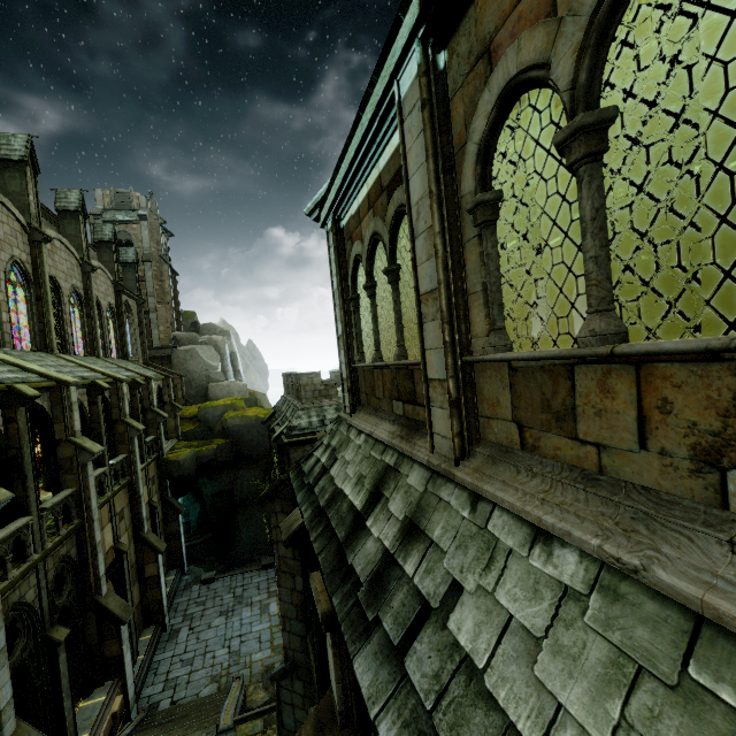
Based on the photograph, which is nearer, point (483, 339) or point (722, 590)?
point (722, 590)

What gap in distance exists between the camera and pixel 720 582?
148cm

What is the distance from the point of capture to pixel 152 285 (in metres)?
38.9

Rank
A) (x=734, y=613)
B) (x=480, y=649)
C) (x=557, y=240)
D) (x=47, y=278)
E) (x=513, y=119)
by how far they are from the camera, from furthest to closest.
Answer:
(x=47, y=278), (x=557, y=240), (x=513, y=119), (x=480, y=649), (x=734, y=613)

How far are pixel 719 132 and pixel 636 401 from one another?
11505 mm

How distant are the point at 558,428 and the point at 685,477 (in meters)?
0.75

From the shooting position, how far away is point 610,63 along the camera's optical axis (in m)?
1.96

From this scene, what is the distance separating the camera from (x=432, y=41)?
3.21 meters

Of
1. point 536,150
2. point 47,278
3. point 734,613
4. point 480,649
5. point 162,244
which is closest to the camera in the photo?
point 734,613

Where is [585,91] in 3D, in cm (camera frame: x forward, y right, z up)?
(201, 119, 151)

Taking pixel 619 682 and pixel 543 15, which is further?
pixel 543 15

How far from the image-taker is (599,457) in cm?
215

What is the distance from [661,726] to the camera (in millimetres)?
1402

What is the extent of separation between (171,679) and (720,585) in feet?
76.4

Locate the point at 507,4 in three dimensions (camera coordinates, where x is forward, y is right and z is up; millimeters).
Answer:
(2471, 938, 2444)

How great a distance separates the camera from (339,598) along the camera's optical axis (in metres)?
3.65

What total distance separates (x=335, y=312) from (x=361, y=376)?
1.58 metres

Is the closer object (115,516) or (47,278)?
(115,516)

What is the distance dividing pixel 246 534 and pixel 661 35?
114 ft

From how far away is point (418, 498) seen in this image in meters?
3.62

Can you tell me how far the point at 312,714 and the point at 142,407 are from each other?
84.2 ft

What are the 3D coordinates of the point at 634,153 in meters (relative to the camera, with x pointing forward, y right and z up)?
(2.06, 1.49, 1.20)

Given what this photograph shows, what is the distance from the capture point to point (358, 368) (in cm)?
688
